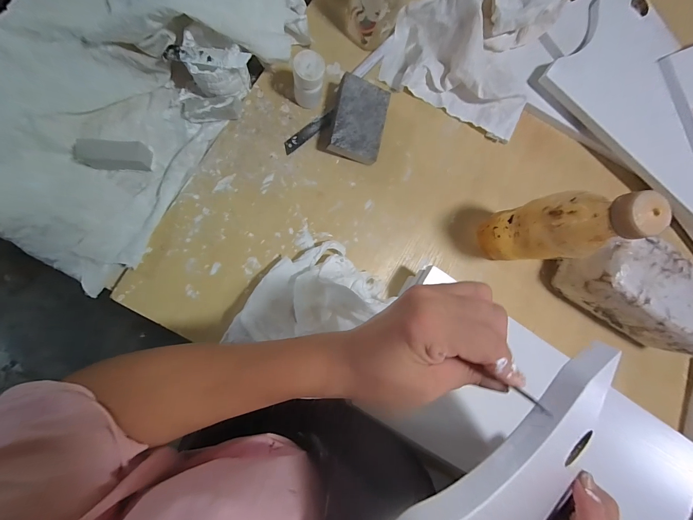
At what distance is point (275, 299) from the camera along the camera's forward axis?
1.166ft

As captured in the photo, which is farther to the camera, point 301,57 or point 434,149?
point 434,149

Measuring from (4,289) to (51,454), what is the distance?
1397 mm

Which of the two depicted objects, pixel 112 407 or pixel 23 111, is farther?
pixel 23 111

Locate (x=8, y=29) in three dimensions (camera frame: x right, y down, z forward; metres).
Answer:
(-0.415, -0.284, 0.366)

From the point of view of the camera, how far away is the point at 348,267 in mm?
403

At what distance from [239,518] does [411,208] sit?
1.227ft

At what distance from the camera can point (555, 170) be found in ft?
1.566

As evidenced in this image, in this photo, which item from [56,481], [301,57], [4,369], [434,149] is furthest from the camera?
[4,369]

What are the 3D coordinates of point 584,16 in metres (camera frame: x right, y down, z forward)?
(0.364, -0.371, 0.454)

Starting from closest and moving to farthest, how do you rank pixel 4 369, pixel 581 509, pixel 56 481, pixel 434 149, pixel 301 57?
pixel 56 481 → pixel 581 509 → pixel 301 57 → pixel 434 149 → pixel 4 369

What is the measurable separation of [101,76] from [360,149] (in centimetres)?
34.3

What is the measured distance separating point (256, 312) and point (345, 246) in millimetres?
147

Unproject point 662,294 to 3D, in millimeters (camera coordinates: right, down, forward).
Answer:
(398, 43, 374)

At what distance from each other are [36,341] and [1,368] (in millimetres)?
156

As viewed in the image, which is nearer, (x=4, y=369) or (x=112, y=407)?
(x=112, y=407)

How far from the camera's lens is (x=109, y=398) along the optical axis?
225 millimetres

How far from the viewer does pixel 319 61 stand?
1.159ft

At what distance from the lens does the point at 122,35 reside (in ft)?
1.167

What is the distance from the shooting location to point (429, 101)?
439 millimetres

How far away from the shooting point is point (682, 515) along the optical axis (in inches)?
16.43

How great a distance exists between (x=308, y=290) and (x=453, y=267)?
0.220m

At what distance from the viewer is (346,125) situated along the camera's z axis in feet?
1.264
